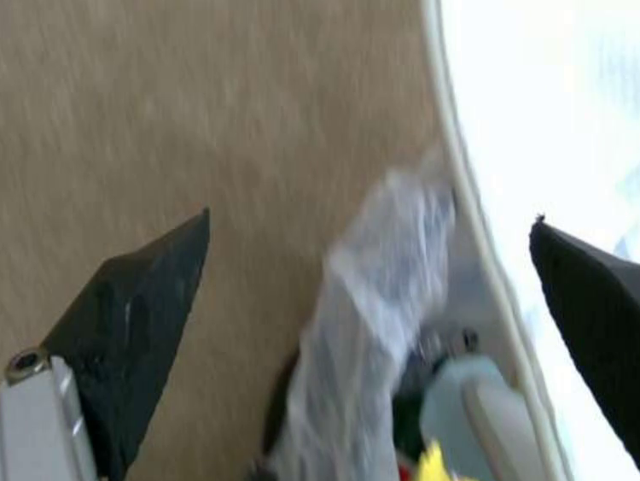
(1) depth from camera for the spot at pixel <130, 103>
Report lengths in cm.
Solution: About 40.5 centimeters.
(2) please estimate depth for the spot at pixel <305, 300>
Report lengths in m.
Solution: Somewhere near 0.417 meters.
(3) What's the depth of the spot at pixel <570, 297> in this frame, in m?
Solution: I'd estimate 0.106 meters.
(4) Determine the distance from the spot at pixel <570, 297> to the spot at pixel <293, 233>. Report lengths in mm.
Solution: Best guess: 335 millimeters.
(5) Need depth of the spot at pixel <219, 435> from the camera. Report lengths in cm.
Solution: Somewhere near 36.4 centimeters.
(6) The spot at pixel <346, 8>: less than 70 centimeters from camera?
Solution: Yes.
